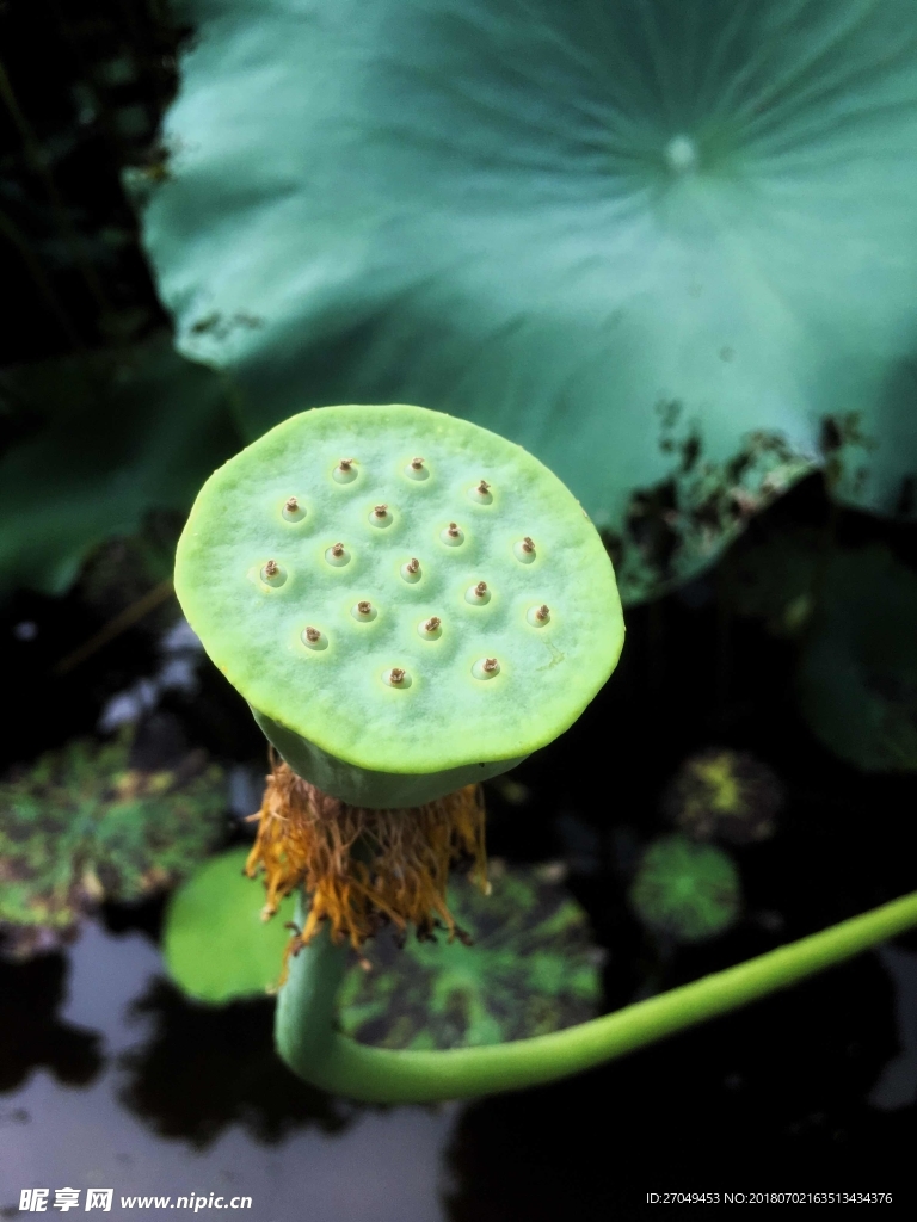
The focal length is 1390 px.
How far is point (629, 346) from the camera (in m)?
0.35
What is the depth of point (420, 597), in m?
0.24
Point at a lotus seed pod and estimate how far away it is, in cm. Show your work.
Pixel: (406, 580)
Edges: (194, 507), (597, 687)
Span in the image = sqrt((597 - 194)^2 + (687 - 507)^2) = 441 px
Actual span ≈ 7.5 cm
Distance from the camera = focal length * actual span / span in the image = 1390 * 7.5 / 441 = 23.6 cm
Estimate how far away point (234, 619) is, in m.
0.23
